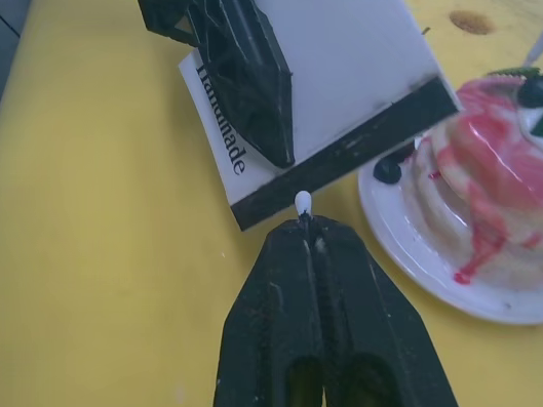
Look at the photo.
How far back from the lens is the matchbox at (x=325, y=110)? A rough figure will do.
5 inches
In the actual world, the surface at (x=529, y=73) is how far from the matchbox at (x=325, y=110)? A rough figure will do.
4 inches
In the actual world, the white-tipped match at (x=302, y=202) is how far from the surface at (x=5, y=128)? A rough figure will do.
7 inches
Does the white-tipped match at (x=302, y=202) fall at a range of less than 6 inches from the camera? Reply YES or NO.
YES
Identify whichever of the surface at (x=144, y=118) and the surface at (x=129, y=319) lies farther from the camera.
the surface at (x=144, y=118)
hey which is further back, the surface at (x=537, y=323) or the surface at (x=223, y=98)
the surface at (x=537, y=323)
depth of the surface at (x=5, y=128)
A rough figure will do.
8 inches
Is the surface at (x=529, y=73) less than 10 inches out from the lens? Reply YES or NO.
YES
